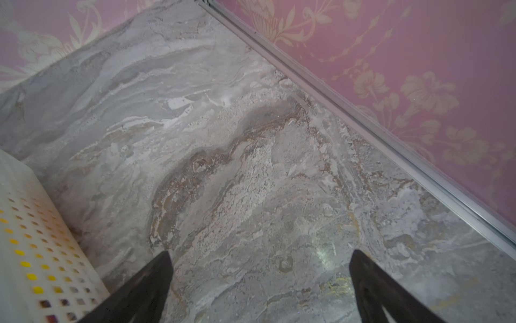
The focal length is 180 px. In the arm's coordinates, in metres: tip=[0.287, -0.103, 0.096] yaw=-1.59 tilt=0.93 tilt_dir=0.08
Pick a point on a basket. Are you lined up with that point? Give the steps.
Basket: at (52, 287)
Where the gripper would land, going straight down: (269, 257)
Error right in the picture ≈ -0.152 m
Error up in the picture ≈ -0.017 m
Picture right, in the arm's axes = (cos(yaw), sin(yaw)) = (cos(-1.59), sin(-1.59)) = (-0.019, -1.000)
Picture up, in the arm's axes = (-sin(yaw), cos(yaw)) = (1.000, -0.019)
Move = error right × picture right + error up × picture up = -0.152 × (-0.019, -1.000) + (-0.017) × (1.000, -0.019) = (-0.014, 0.152) m
Target = tip + move = (0.287, -0.103) + (-0.014, 0.152) = (0.273, 0.049) m
Distance to move = √((-0.014)² + 0.152²) = 0.153 m
Lined up (within 0.02 m)? 0.153 ≥ 0.02, so no
